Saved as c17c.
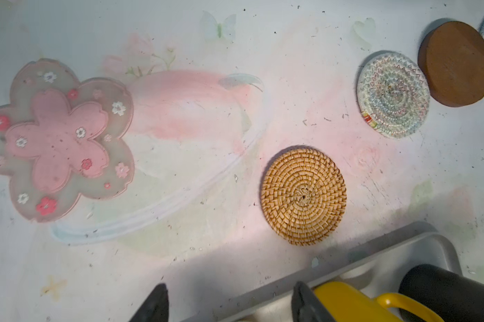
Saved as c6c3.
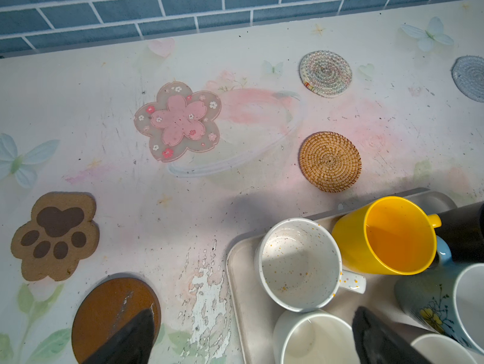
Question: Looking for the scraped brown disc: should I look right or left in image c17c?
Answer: right

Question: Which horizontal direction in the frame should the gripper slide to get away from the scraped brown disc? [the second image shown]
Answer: right

